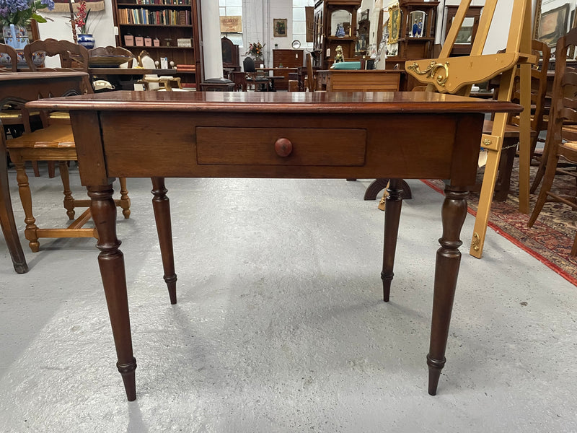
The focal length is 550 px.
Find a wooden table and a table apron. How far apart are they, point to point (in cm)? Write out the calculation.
Wooden table: pixel (275, 153), depth ~ 118.5 cm
Table apron: pixel (305, 137), depth ~ 117.2 cm
Difference across the image ~ 7.1 cm
Depth difference = 118.5 - 117.2 = 1.3 cm
Straight-line distance = sqrt(difference across the image**2 + depth difference**2) = sqrt(7.1**2 + 1.3**2) = 7.2 cm
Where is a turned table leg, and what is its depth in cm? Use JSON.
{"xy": [114, 282], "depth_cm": 126.9}
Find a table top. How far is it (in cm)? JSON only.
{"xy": [272, 102], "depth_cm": 114.6}
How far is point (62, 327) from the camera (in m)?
1.666
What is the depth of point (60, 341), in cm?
159.2
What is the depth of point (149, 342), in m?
1.599
